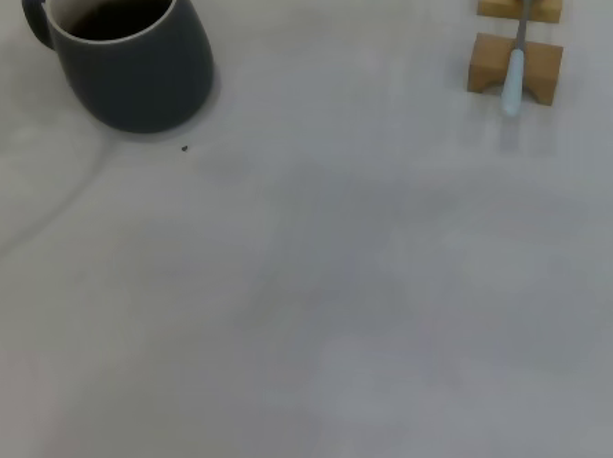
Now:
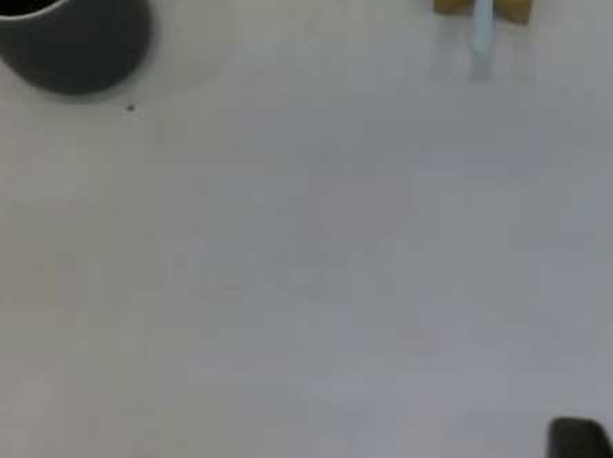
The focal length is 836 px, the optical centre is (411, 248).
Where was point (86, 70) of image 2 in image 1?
[150, 107]
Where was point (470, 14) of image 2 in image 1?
[500, 93]
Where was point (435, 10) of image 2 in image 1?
[469, 89]
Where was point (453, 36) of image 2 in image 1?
[484, 110]
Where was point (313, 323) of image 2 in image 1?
[335, 347]
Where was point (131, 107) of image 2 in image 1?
[185, 148]
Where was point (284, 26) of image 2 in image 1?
[331, 92]
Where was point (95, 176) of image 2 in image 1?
[144, 203]
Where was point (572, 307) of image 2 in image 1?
[587, 350]
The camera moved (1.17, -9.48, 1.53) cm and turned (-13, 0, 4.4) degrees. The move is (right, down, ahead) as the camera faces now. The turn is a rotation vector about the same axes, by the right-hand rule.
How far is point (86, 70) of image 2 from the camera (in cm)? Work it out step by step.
In image 1: (150, 107)
Lens distortion: small
With the camera's turn undone = (150, 107) rotated by (13, 0, -4.4) degrees = (115, -77)
Parallax in y = -77 - 70 = -147 px
Pixels from centre = -77 - 248 = -325 px
Depth = (focal length × move down - pixels from centre × move ahead) / parallax = (836 × (-9.48) - (-325) × 1.53) / (-147) = (-7925.28 - (-497.25)) / (-147) = -7428.03 / (-147) = 50.5 cm
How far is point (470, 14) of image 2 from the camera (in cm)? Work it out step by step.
In image 1: (500, 93)
Lens distortion: small
With the camera's turn undone = (500, 93) rotated by (13, 0, -4.4) degrees = (486, -122)
Parallax in y = -122 - 14 = -136 px
Pixels from centre = -122 - 248 = -370 px
Depth = (focal length × move down - pixels from centre × move ahead) / parallax = (836 × (-9.48) - (-370) × 1.53) / (-136) = (-7925.28 - (-566.1)) / (-136) = -7359.18 / (-136) = 54.1 cm
